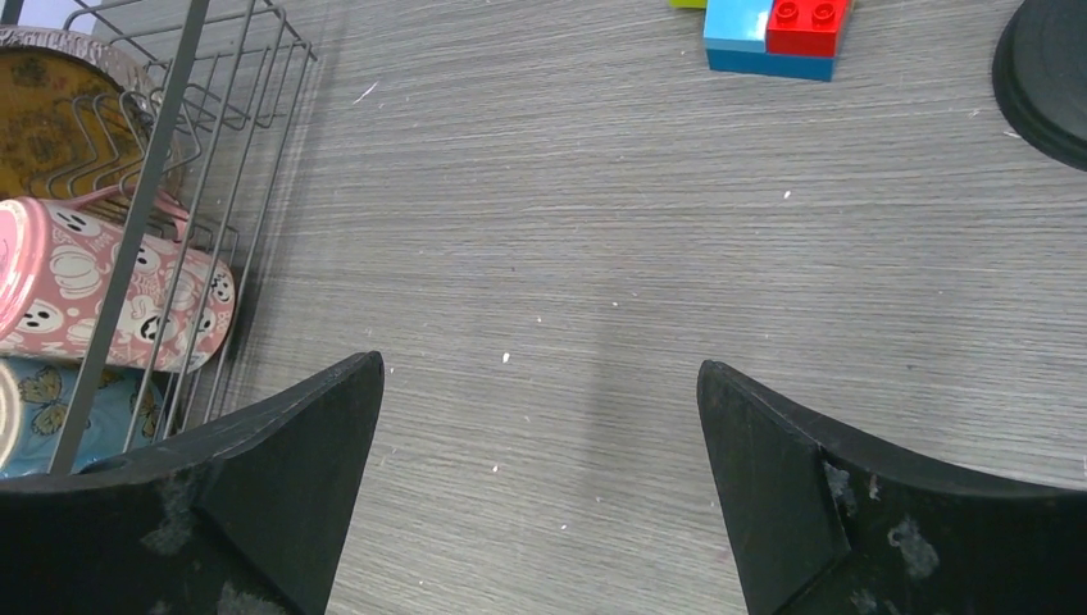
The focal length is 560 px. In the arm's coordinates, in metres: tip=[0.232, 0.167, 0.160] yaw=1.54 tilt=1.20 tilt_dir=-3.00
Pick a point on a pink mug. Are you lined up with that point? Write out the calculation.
Pink mug: pixel (58, 244)
Going straight down, the gripper lands at: (662, 416)
Error right in the image ≈ -0.288 m
Error up in the image ≈ 0.090 m
Image right, in the arm's axes = (cos(yaw), sin(yaw)) = (cos(1.54), sin(1.54)) = (0.031, 1.000)
Image up, in the arm's axes = (-sin(yaw), cos(yaw)) = (-1.000, 0.031)
Move = error right * image right + error up * image up = -0.288 * (0.031, 1.000) + 0.090 * (-1.000, 0.031) = (-0.099, -0.285) m
Goal = tip + move = (0.232, 0.167) + (-0.099, -0.285) = (0.133, -0.118) m
Length of the move = sqrt((-0.099)^2 + (-0.285)^2) = 0.302 m
Lined up (within 0.02 m)? 0.302 >= 0.02, so no
